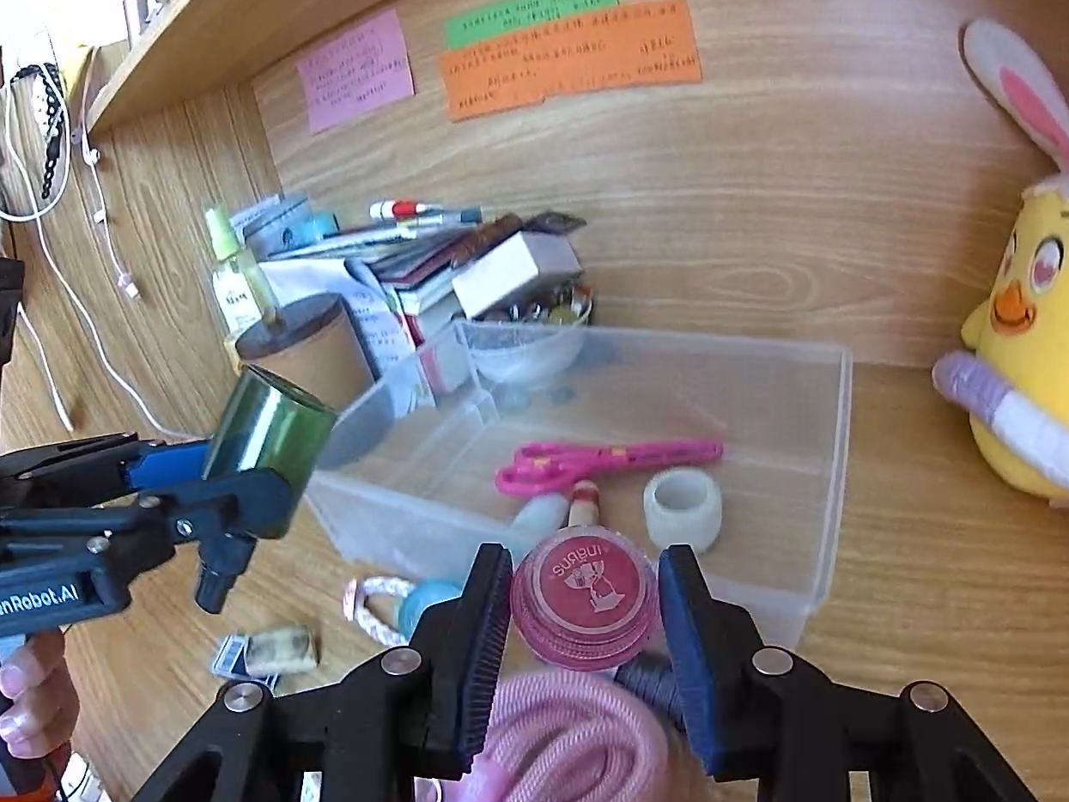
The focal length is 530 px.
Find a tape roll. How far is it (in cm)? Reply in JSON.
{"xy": [684, 508], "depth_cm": 26.0}
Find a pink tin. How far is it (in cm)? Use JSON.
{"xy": [585, 599], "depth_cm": 10.9}
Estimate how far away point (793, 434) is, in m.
0.29
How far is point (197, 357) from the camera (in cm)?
44.1
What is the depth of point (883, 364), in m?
0.35
